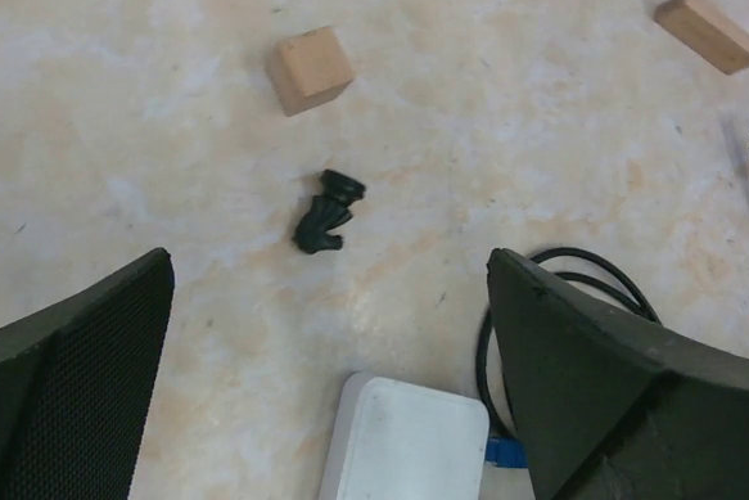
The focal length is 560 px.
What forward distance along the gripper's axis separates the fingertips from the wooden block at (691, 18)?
10.0 inches.
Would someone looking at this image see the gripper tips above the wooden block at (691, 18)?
No.
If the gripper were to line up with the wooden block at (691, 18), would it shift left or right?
Right.
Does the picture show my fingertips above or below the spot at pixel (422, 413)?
Above.
